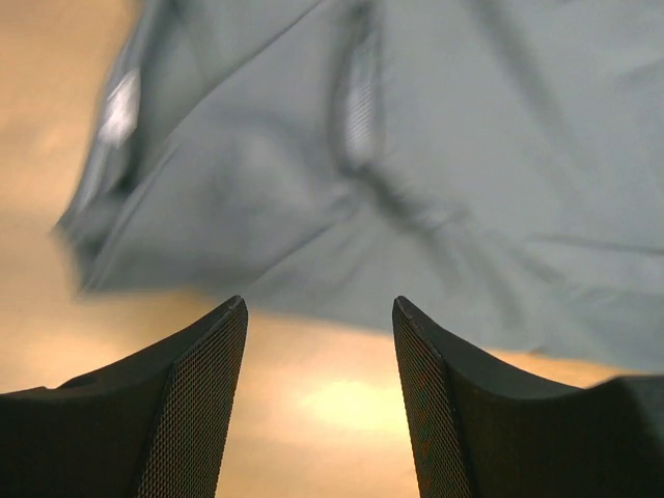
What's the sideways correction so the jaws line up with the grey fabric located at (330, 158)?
0.4 cm to the right
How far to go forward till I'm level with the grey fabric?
11.9 cm
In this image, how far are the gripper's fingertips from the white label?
14.7 cm
